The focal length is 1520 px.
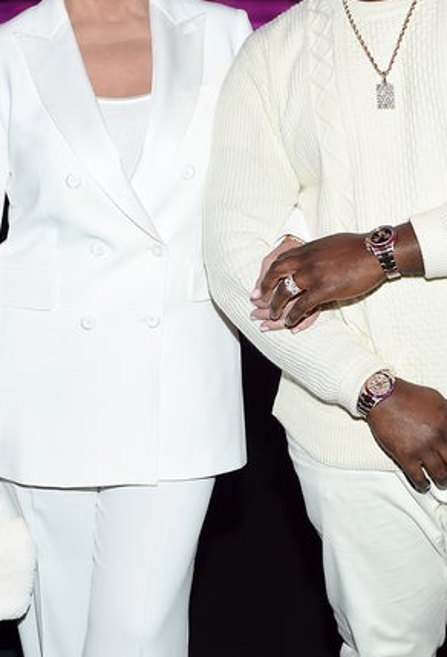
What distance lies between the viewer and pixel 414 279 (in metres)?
1.93

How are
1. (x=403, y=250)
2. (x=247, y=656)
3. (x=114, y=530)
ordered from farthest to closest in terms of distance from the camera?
(x=247, y=656) > (x=114, y=530) > (x=403, y=250)

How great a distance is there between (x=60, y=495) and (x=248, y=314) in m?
0.46

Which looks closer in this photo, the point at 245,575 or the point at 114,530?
the point at 114,530

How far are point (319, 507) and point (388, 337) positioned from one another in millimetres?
276

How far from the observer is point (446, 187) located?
1.91m

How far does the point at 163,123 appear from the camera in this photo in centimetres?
208

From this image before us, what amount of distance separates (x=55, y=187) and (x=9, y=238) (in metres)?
0.14

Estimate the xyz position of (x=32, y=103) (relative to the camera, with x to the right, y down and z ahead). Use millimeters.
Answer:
(-255, -301, 2070)

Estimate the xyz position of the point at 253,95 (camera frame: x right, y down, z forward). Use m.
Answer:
(0.04, -0.30, 2.01)

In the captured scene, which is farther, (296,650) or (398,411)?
(296,650)

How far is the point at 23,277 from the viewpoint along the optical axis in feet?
6.89

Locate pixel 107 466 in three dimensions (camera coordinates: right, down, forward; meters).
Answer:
(-0.16, 0.19, 2.11)

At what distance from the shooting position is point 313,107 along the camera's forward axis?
77.2 inches

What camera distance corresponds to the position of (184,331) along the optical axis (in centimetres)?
212

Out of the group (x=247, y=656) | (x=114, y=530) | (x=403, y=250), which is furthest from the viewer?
(x=247, y=656)

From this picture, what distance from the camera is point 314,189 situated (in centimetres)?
205

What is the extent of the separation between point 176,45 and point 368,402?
609mm

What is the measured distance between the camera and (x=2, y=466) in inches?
85.5

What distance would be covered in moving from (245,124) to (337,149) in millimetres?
133

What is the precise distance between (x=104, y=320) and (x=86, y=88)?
31cm

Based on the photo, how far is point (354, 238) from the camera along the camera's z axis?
6.11ft
